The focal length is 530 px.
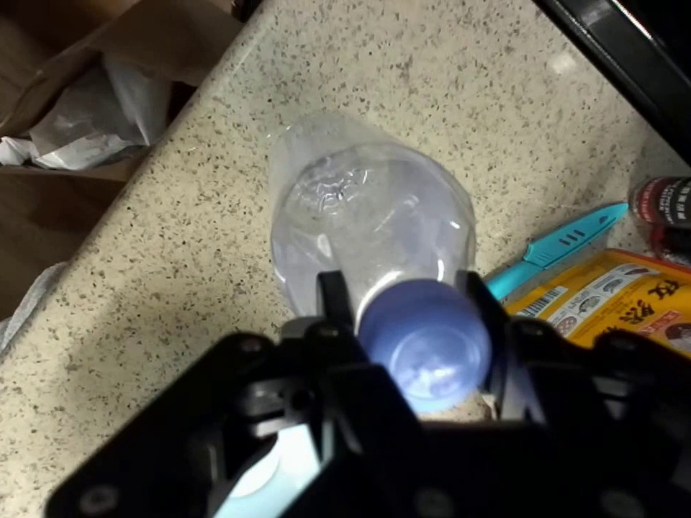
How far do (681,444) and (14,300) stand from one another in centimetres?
129.8

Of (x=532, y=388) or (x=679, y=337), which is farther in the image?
(x=679, y=337)

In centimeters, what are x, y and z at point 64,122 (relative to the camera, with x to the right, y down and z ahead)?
(-40.2, -19.5, 72.8)

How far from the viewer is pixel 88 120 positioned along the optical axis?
2.418 ft

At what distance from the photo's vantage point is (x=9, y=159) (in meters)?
0.705

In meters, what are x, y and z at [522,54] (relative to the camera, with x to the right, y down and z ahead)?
(0.141, -0.165, 0.437)

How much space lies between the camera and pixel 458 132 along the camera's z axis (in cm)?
43.4

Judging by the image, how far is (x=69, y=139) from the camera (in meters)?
0.696

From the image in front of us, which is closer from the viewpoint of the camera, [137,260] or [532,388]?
[532,388]

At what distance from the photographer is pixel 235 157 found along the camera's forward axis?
39.1 cm

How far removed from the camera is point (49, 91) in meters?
0.718

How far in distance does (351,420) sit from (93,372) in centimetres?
36.1

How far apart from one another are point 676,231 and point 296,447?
370mm

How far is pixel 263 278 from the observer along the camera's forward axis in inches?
16.21

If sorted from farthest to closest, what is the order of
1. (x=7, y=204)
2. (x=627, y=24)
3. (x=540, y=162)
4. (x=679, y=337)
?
(x=7, y=204) → (x=540, y=162) → (x=627, y=24) → (x=679, y=337)

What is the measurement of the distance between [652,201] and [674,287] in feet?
0.318

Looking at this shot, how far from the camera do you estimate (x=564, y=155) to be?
463 mm
